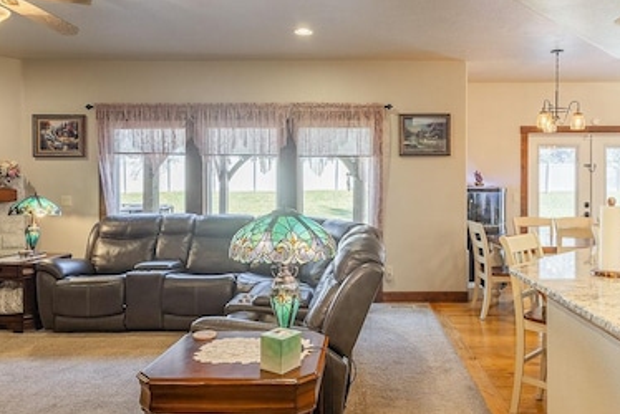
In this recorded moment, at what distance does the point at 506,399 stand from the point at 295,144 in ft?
11.4

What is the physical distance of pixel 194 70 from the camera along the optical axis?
5509 mm

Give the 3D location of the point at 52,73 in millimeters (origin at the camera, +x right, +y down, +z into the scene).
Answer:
(-2848, -1508, 5661)

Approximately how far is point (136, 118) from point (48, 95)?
103cm

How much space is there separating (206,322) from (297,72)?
11.6 ft

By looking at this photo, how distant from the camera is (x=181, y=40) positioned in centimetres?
474

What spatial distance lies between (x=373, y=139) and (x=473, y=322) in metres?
2.20

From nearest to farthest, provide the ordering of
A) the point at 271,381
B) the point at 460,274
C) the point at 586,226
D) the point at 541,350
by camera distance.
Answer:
the point at 271,381 → the point at 541,350 → the point at 586,226 → the point at 460,274

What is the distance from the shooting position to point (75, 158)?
5682 mm

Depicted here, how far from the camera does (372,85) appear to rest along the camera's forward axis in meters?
5.28

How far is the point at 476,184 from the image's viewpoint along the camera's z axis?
600 centimetres

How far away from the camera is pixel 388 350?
3.73 m

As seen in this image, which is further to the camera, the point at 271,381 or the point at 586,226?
the point at 586,226

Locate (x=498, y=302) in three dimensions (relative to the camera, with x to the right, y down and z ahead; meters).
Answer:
(2.09, 1.05, 5.06)

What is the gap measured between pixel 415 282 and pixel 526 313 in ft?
8.38

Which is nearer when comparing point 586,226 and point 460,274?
point 586,226

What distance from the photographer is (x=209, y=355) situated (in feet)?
6.35

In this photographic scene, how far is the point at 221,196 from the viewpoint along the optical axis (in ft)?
18.4

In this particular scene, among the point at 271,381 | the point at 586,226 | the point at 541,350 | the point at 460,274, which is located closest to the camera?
the point at 271,381

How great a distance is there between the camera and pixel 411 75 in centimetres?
523

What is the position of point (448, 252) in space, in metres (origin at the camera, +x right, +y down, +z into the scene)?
(1.59, 0.51, 5.26)

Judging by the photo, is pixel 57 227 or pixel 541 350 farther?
pixel 57 227

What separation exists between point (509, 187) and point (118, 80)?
5021 millimetres
